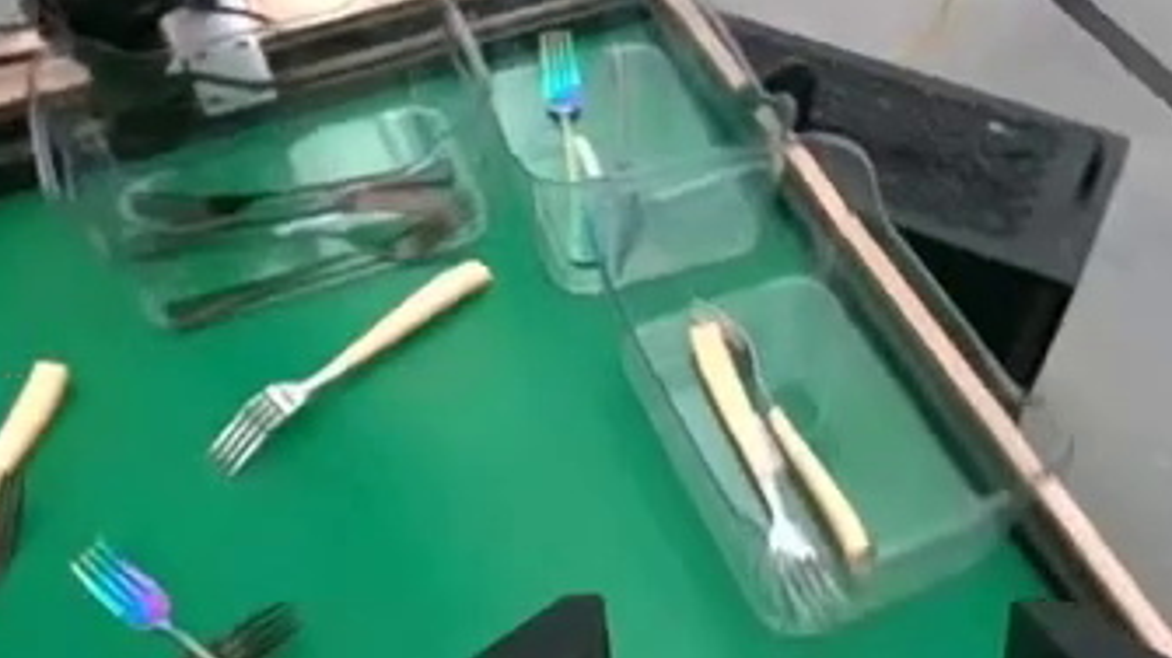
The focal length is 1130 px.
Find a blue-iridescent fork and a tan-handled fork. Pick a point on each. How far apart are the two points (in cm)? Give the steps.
Blue-iridescent fork: at (117, 586), depth: about 60.2 cm
Tan-handled fork: at (453, 288), depth: about 70.8 cm
Gap in the image plane: about 23.6 cm
Depth gap = 70.8 - 60.2 = 10.6 cm
Total distance = sqrt(gap in the image plane^2 + depth gap^2) = sqrt(23.6^2 + 10.6^2) = 25.9 cm
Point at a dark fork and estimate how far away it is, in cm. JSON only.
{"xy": [257, 638], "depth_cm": 58.8}
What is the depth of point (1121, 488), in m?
1.641
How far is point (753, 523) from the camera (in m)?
0.630
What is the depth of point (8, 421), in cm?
64.5
